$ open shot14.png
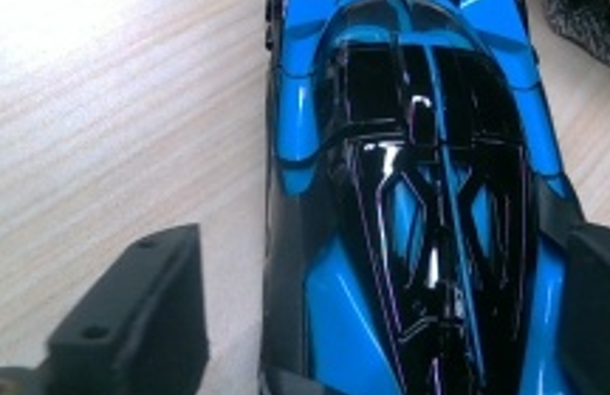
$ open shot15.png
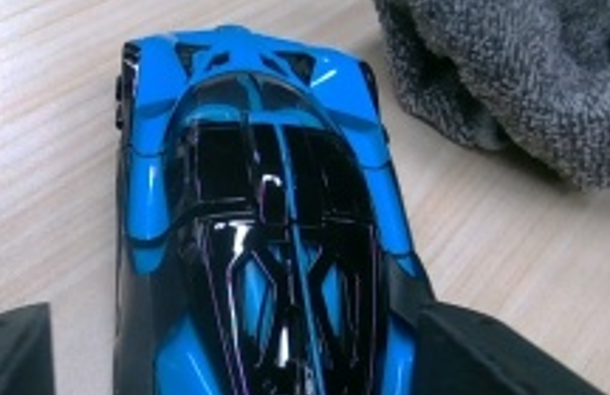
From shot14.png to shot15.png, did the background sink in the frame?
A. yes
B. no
A
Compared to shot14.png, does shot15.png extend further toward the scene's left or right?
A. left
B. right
B
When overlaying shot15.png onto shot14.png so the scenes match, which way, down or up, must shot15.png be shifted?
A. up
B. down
A
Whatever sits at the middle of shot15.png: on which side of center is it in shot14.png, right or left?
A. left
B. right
B
